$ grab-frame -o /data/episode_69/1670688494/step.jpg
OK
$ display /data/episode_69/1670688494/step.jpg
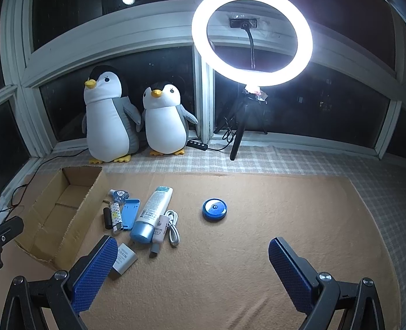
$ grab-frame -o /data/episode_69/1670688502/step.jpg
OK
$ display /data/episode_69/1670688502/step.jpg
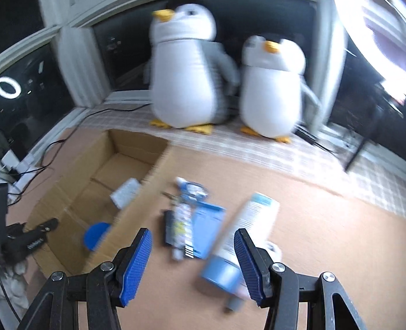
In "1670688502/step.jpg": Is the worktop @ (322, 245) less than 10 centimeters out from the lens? no
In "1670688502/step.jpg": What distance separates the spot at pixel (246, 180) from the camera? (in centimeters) 28.7
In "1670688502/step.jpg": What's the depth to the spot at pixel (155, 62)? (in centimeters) 32.1
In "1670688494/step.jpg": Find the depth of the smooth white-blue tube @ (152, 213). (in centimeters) 32.5
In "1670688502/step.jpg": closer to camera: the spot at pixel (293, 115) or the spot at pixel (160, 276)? spot at pixel (160, 276)
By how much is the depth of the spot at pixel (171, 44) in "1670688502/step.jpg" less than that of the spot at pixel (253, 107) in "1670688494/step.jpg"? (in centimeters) 19.3
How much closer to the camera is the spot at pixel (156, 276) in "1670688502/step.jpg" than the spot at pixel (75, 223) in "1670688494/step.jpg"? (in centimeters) 7.3
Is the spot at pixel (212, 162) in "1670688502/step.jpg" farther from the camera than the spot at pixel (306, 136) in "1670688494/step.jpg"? no
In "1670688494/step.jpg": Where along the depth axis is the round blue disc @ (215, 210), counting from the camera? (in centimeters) 35.0
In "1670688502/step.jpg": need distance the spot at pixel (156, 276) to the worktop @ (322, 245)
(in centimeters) 23.7
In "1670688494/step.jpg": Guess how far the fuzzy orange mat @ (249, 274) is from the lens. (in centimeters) 25.2
